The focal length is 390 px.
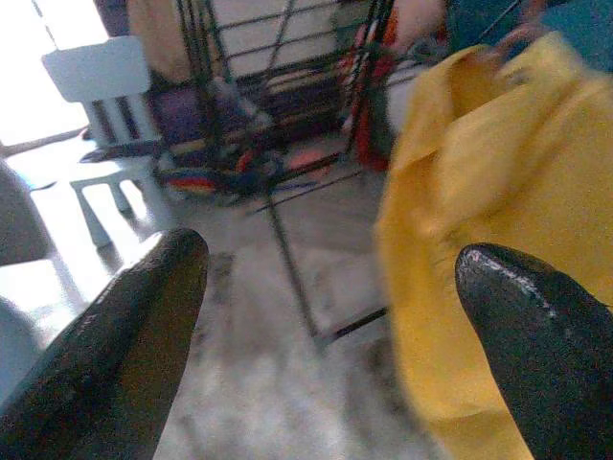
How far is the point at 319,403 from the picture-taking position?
85.7cm

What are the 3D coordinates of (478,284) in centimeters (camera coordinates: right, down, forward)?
(4.1, 1.3, 9.3)

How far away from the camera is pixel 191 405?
89.0 centimetres

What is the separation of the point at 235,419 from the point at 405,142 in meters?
0.755

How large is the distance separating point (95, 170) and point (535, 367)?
142.9 centimetres

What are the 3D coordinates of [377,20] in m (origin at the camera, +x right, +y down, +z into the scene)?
(0.202, -0.614, 1.149)

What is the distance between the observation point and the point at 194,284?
0.092m

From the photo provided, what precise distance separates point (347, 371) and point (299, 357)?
0.121m

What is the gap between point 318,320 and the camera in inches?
40.47

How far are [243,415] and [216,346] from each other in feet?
0.667

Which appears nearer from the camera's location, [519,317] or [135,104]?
[519,317]

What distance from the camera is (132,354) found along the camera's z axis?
0.062 meters

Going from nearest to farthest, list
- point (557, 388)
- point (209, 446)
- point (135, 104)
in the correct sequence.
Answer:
1. point (557, 388)
2. point (209, 446)
3. point (135, 104)

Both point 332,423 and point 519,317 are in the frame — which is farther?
point 332,423

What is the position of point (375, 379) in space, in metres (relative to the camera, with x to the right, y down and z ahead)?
(0.150, 0.345, 0.882)

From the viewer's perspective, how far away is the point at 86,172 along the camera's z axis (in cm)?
126.1

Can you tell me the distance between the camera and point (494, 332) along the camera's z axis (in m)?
0.085

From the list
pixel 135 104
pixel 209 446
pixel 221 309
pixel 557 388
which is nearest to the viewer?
pixel 557 388

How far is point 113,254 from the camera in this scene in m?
1.366

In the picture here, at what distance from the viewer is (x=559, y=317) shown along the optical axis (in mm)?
67

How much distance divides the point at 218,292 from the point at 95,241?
1.821 ft

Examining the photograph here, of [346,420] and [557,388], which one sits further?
[346,420]

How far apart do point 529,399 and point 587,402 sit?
0.014m
